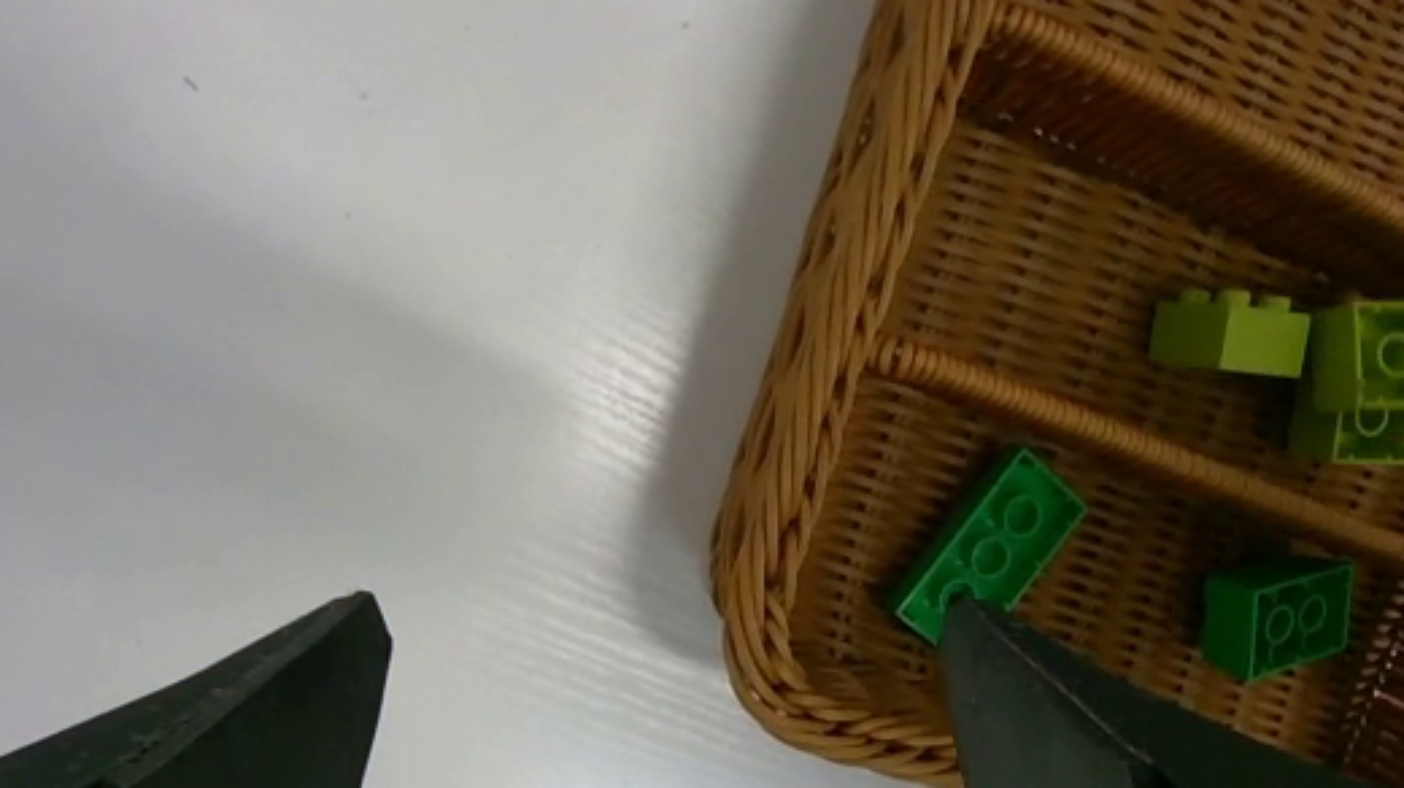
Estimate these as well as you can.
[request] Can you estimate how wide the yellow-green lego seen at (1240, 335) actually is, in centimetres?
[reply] About 2.4 cm, judging by the image.
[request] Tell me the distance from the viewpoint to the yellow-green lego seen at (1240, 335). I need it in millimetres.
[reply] Roughly 313 mm from the viewpoint.
